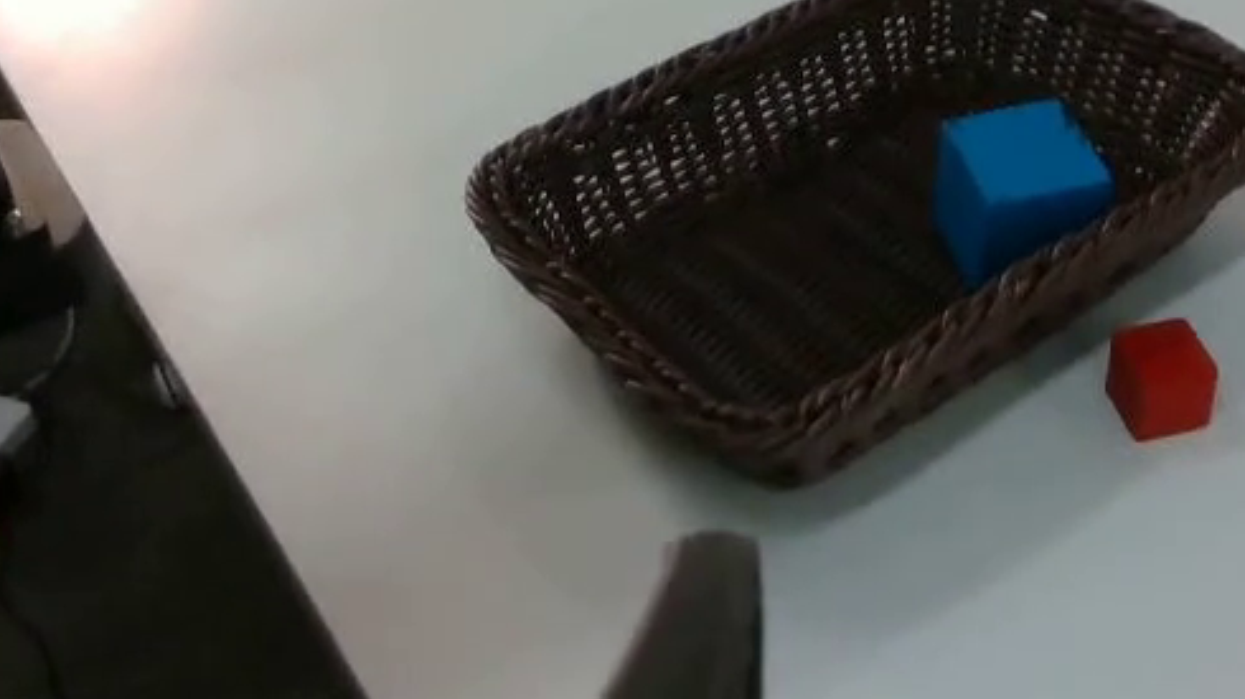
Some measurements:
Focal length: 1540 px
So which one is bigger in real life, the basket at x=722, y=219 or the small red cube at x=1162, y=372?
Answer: The basket.
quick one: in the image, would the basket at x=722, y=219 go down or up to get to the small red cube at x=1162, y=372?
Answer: Down.
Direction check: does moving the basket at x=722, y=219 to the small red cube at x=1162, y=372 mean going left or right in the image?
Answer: Right.
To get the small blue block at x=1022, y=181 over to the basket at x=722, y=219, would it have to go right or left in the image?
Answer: Left.
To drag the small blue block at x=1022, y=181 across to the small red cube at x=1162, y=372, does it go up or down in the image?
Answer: Down.
